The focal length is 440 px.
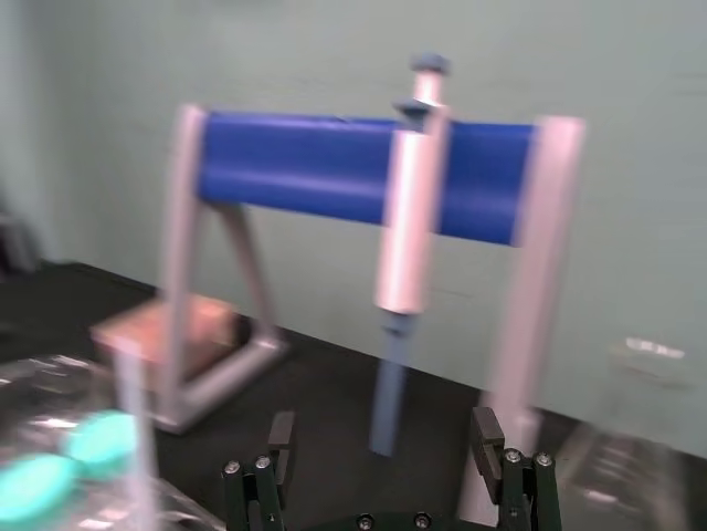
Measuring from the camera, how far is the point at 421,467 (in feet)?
1.180

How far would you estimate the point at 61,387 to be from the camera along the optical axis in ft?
0.980

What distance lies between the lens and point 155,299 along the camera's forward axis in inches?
25.57

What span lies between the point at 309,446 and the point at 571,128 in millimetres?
317

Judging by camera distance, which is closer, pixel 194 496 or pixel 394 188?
pixel 394 188

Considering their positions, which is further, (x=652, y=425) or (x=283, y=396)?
(x=283, y=396)

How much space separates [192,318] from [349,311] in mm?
419

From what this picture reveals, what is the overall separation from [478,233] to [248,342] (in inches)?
14.30

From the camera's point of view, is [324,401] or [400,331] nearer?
[400,331]

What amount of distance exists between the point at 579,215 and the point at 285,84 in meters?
0.524

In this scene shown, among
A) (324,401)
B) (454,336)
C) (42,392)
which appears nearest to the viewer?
(42,392)

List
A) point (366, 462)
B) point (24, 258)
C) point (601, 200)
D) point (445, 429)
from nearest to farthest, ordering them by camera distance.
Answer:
point (366, 462)
point (445, 429)
point (601, 200)
point (24, 258)

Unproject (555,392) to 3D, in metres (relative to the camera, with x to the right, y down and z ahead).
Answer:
(0.318, 0.193, 0.697)

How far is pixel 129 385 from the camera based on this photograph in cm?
20.9

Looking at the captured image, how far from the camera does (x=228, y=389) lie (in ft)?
1.437

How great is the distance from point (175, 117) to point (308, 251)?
1.381ft

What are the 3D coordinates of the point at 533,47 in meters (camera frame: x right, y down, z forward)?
(0.223, -0.287, 0.549)

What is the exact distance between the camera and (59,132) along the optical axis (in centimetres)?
118.6

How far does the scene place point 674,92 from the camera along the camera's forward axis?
49.0cm

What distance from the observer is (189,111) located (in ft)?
1.147

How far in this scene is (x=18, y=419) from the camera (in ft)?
0.955

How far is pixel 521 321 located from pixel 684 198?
1.389 feet

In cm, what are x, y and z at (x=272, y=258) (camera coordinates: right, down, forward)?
(-18.0, -3.0, 91.5)
